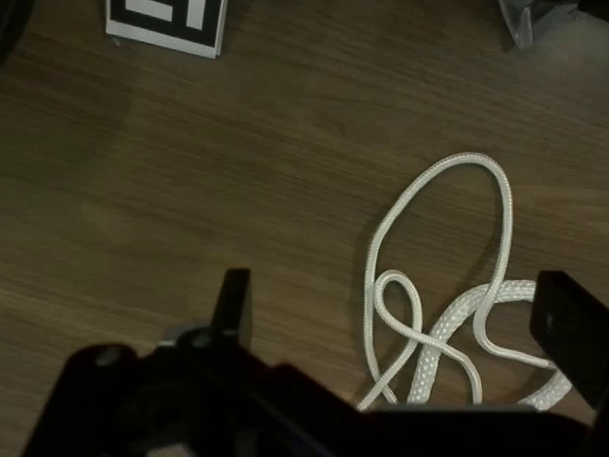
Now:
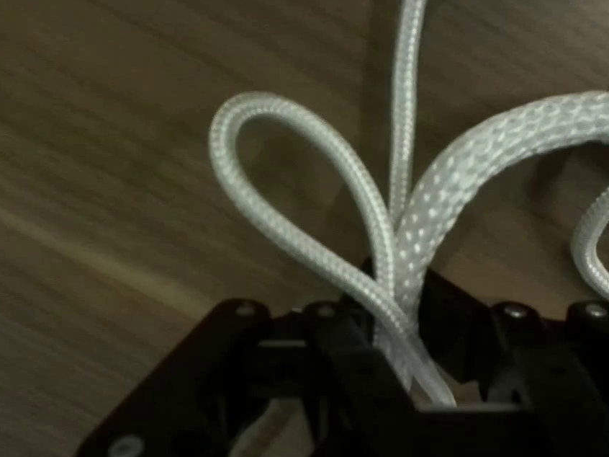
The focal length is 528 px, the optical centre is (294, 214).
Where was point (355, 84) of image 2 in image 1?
[349, 279]
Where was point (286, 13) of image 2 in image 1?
[314, 257]
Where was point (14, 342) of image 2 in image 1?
hidden
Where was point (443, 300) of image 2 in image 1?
on the gripper
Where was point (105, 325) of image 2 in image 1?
hidden
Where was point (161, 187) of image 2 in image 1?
[270, 334]
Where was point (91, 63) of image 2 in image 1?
hidden
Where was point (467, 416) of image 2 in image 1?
on the gripper
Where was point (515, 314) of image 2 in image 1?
on the gripper
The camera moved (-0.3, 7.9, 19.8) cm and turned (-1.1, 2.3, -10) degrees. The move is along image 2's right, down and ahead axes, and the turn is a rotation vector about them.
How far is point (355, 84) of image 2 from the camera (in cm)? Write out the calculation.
In image 1: (349, 279)
Lens distortion: small
Corrected for the turn = (349, 279) rotated by (1.1, -2.3, 10) degrees = (316, 275)
Parallax in y = 275 - 84 = 191 px
Pixels from centre = 275 - 214 = 61 px
Depth = (focal length * move down - pixels from centre * move ahead) / parallax = (528 * 7.9 - 61 * 19.8) / 191 = (4171.2 - 1207.8) / 191 = 2963.4 / 191 = 15.5 cm
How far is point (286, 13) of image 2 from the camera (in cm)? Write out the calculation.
In image 1: (314, 257)
Lens distortion: small
Corrected for the turn = (314, 257) rotated by (1.1, -2.3, 10) degrees = (286, 248)
Parallax in y = 248 - 13 = 235 px
Pixels from centre = 248 - 214 = 34 px
Depth = (focal length * move down - pixels from centre * move ahead) / parallax = (528 * 7.9 - 34 * 19.8) / 235 = (4171.2 - 673.2) / 235 = 3498 / 235 = 14.9 cm
